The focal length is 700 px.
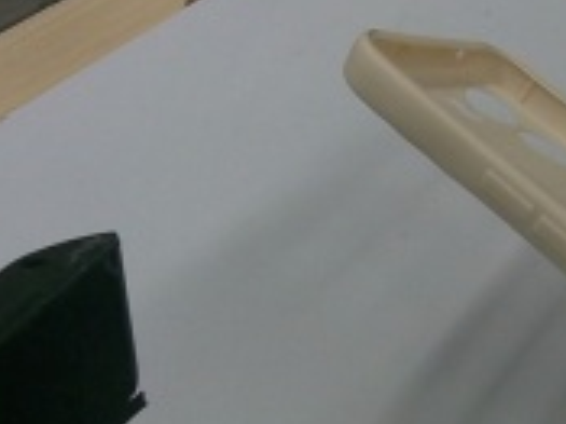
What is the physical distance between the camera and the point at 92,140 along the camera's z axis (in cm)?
35.3

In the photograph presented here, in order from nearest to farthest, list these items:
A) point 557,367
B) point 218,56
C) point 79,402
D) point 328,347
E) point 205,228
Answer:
point 79,402
point 557,367
point 328,347
point 205,228
point 218,56

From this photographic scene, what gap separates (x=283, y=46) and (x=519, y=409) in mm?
227

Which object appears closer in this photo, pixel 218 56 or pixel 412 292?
pixel 412 292

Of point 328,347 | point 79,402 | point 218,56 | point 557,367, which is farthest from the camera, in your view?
point 218,56

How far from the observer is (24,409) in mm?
74

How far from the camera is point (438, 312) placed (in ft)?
0.863

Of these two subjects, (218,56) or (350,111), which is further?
(218,56)

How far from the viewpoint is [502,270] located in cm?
27.0

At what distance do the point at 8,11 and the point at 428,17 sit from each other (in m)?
1.517

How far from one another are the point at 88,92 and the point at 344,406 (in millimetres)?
216

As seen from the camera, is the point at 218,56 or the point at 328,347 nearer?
the point at 328,347

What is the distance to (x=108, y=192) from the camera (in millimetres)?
330

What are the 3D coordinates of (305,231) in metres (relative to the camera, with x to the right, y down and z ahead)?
(0.011, 0.008, 0.298)

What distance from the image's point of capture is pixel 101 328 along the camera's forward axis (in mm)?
87

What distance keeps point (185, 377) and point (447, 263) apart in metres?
0.108

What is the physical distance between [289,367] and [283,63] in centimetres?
17.2

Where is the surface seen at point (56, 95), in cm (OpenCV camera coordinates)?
(-11.0, -5.8, 37.8)

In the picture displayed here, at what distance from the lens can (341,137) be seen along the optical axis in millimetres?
329

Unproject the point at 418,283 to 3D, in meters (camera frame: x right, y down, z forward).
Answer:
(0.054, 0.028, 0.273)

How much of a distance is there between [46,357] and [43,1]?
1.751 metres

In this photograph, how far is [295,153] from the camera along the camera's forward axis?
0.327m

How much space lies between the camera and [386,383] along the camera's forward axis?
0.249m
